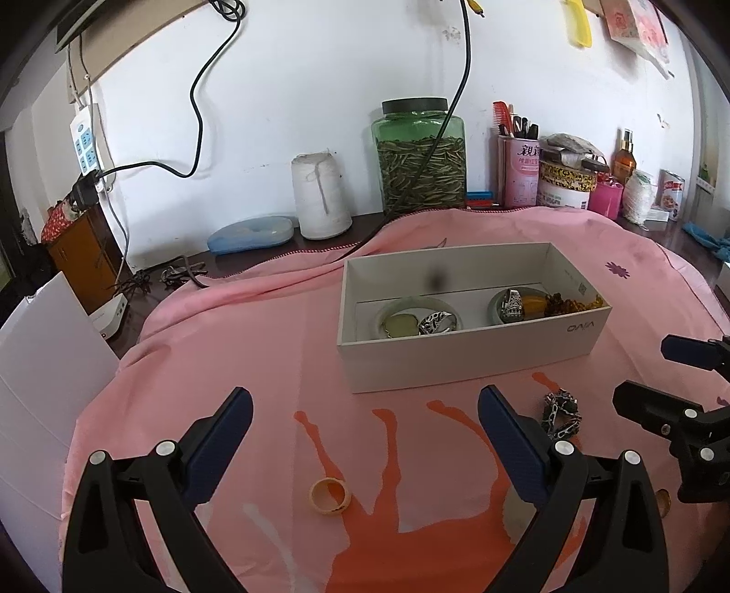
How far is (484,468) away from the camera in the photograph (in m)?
0.125

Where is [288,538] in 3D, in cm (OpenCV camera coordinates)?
(-4.1, 11.9, 10.6)

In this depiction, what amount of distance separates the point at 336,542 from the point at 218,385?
146 millimetres

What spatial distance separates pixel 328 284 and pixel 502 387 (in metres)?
0.184

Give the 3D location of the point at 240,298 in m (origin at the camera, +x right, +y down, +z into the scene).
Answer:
(-0.132, -0.013, 0.273)

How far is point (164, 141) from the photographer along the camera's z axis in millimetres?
303

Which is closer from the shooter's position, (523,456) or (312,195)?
(523,456)

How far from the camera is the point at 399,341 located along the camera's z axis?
14.5cm

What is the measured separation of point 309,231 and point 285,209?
0.084 m

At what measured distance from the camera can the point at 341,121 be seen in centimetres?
33.0

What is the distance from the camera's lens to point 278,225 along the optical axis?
15.14 inches

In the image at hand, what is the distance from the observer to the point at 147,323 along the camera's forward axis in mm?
245

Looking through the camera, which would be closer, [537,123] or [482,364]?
[482,364]

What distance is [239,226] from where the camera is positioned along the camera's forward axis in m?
0.399

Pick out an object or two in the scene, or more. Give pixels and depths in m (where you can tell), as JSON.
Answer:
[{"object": "tan ring", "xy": [330, 496]}, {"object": "white spool", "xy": [320, 195], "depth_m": 0.334}, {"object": "tabletop", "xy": [365, 223], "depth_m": 0.398}, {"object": "green jar", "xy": [422, 154], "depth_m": 0.294}]

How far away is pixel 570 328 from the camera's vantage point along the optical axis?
0.144m

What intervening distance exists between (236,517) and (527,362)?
20.6 centimetres

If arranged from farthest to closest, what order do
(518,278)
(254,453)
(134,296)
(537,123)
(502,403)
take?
1. (134,296)
2. (537,123)
3. (518,278)
4. (254,453)
5. (502,403)
